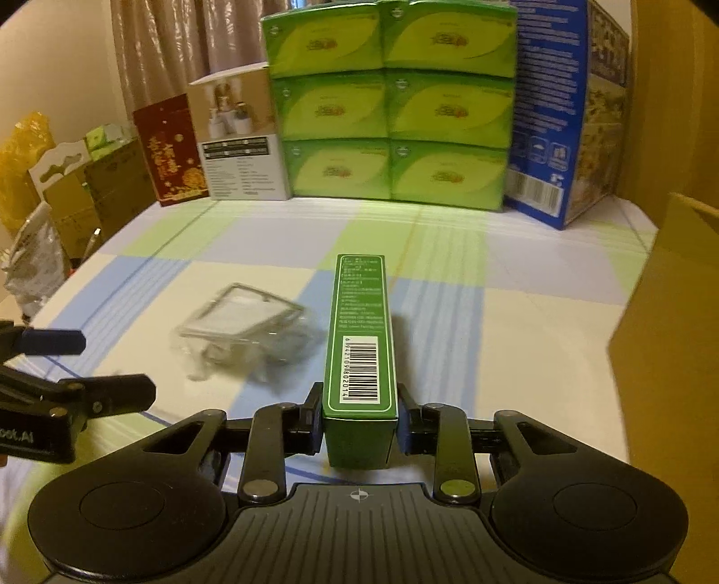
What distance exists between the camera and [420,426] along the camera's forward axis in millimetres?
98

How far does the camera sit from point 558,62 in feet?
0.70

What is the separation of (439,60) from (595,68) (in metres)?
0.17

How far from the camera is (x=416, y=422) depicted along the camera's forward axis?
99 mm

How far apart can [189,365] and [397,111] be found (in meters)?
0.31

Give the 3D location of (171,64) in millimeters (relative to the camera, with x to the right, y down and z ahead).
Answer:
(-845, -1121, 1055)

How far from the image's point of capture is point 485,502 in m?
0.06

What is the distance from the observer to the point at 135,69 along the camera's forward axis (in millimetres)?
1077

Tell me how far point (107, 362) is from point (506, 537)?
0.30 metres

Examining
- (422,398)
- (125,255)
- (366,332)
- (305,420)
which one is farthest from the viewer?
(125,255)

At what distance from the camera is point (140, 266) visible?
0.33 m

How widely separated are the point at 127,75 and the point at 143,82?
4.37 inches

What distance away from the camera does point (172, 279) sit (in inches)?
11.89

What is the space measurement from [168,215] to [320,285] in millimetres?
306

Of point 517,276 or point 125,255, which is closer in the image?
point 517,276

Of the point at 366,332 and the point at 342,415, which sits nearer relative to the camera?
the point at 342,415

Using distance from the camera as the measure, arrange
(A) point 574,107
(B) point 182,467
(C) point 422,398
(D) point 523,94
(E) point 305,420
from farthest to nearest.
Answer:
(D) point 523,94, (A) point 574,107, (C) point 422,398, (E) point 305,420, (B) point 182,467

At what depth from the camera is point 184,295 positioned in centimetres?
28.2

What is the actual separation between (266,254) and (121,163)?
964 millimetres

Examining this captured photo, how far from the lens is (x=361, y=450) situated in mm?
128

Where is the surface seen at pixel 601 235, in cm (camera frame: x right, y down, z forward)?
(28.7, -8.8, 31.4)

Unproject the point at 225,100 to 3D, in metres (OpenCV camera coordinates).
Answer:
(-0.158, -0.253, 0.329)

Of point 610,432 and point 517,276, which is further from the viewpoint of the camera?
point 517,276
